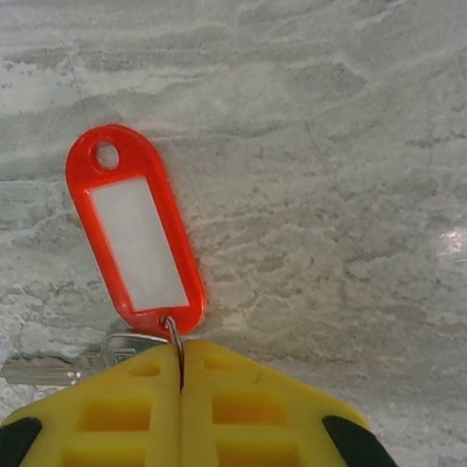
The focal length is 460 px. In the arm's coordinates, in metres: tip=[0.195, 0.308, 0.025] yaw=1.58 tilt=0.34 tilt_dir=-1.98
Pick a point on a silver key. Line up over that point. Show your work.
Silver key: pixel (49, 366)
Going straight down, the gripper lands at: (193, 344)
Offset right in the picture ≈ -0.039 m
Offset up in the picture ≈ -0.016 m
Picture right, in the arm's axes = (cos(yaw), sin(yaw)) = (cos(1.58), sin(1.58)) = (-0.009, 1.000)
Picture up, in the arm's axes = (-sin(yaw), cos(yaw)) = (-1.000, -0.009)
Move = offset right × picture right + offset up × picture up = -0.039 × (-0.009, 1.000) + (-0.016) × (-1.000, -0.009) = (0.016, -0.039) m
New position = tip + move = (0.195, 0.308) + (0.016, -0.039) = (0.211, 0.269) m
Length of the move = √(0.016² + (-0.039)²) = 0.042 m
Lined up before moving (within 0.02 m)? 0.042 ≥ 0.02, so no
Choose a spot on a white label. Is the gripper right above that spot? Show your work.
White label: pixel (137, 230)
Going straight down, the gripper lands at: (193, 344)
Offset right in the picture ≈ -0.011 m
Offset up in the picture ≈ 0.026 m
Picture right, in the arm's axes = (cos(yaw), sin(yaw)) = (cos(1.58), sin(1.58)) = (-0.009, 1.000)
Picture up, in the arm's axes = (-sin(yaw), cos(yaw)) = (-1.000, -0.009)
Move = offset right × picture right + offset up × picture up = -0.011 × (-0.009, 1.000) + 0.026 × (-1.000, -0.009) = (-0.026, -0.011) m
New position = tip + move = (0.195, 0.308) + (-0.026, -0.011) = (0.169, 0.297) m
Length of the move = √((-0.026)² + (-0.011)²) = 0.028 m
Lined up (within 0.02 m)? 0.028 ≥ 0.02, so no
